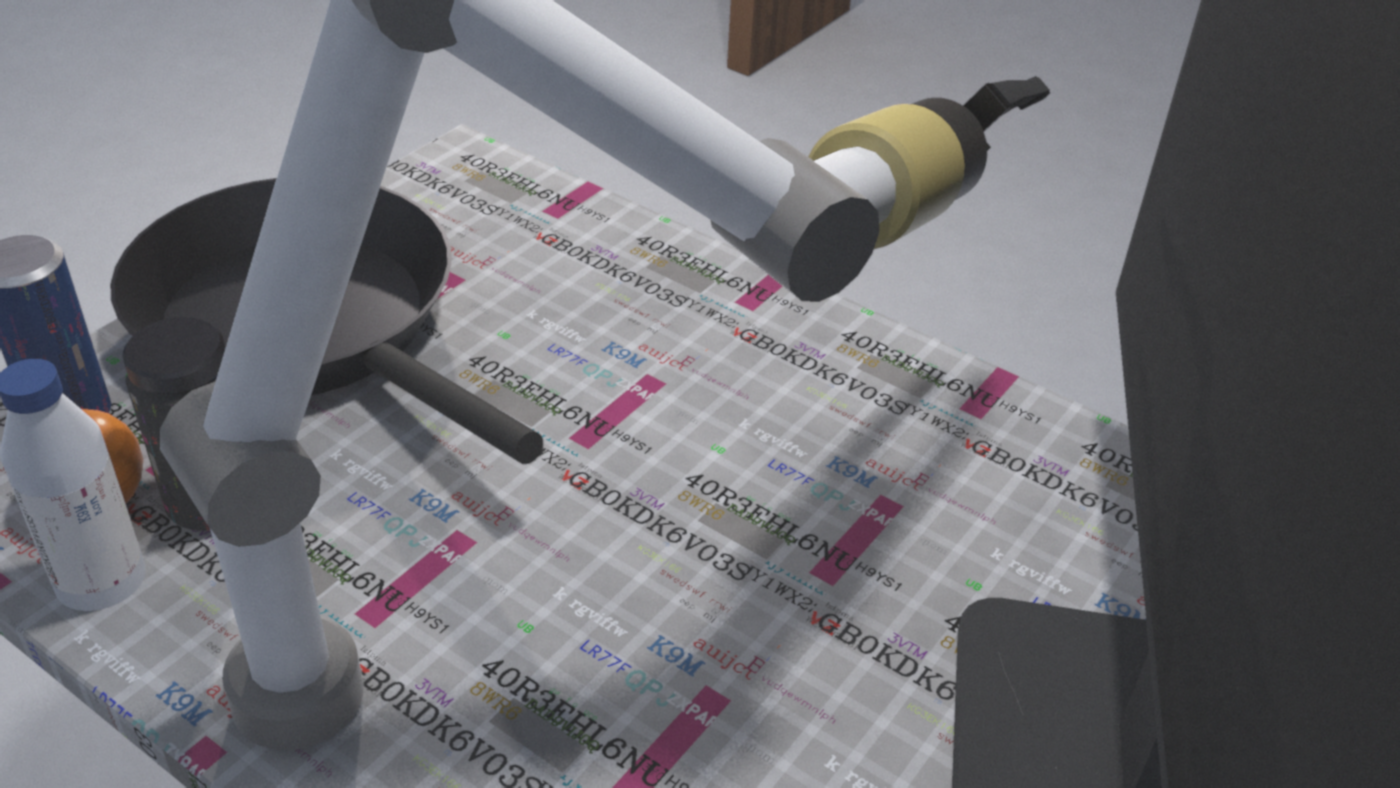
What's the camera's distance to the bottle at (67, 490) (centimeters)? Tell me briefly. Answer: In this image, the depth of the bottle at (67, 490) is roughly 76.2 centimeters.
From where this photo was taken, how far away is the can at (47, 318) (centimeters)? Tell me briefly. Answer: Seen from the camera, the can at (47, 318) lies at a depth of 86.7 centimeters.
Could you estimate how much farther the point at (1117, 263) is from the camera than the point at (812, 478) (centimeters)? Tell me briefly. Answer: With the point at (812, 478) set to zero depth, the point at (1117, 263) sits at 133.4 centimeters.
